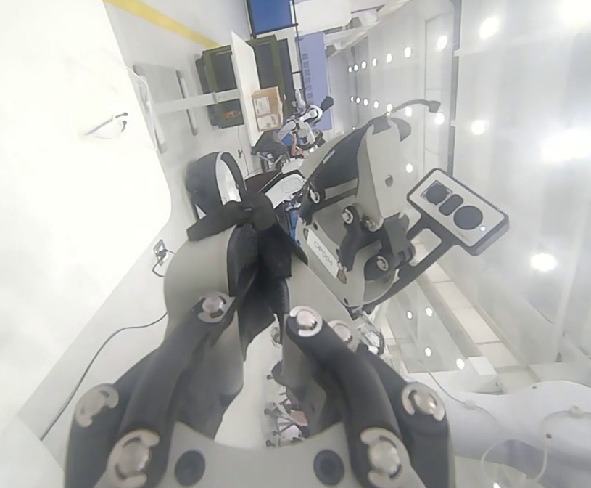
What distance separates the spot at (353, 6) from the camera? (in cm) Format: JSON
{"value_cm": 598}
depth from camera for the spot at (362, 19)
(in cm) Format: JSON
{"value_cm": 619}
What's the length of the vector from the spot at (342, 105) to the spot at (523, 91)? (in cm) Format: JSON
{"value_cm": 292}
